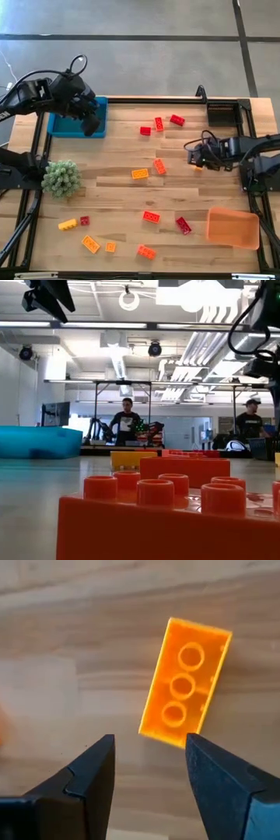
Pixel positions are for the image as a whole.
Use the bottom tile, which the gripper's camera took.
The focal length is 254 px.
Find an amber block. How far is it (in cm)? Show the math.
Position in the image: (184, 683)
Edge pixels: (168, 743), (201, 624)
Size in pixels = √((201 - 168)² + (743 - 624)²) = 123 px
True size ≈ 6.5 cm
Depth = focal length · true size / size in pixels = 254 · 6.5 / 123 = 13.4 cm
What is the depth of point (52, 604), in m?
0.171
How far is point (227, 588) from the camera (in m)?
0.142
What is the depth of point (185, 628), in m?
0.128
